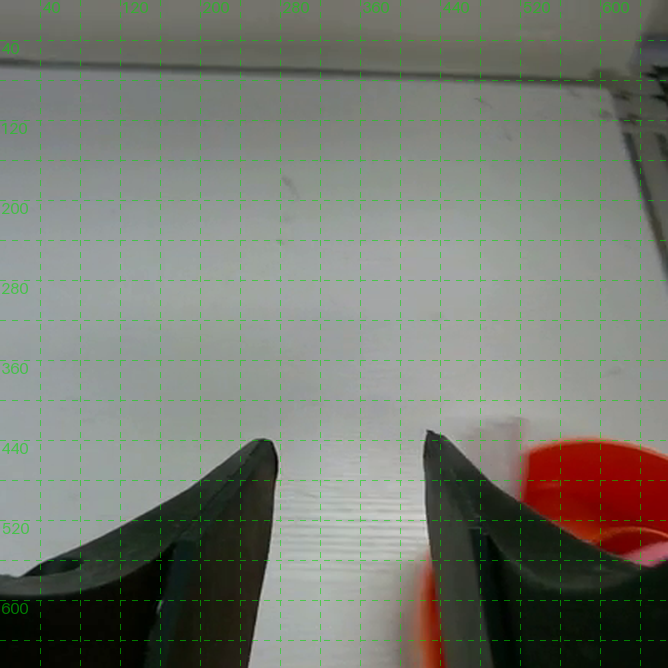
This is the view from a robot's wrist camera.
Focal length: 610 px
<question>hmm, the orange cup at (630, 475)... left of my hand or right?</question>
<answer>Right</answer>
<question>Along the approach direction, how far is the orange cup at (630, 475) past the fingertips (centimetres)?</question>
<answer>Approx. 5.1 cm</answer>
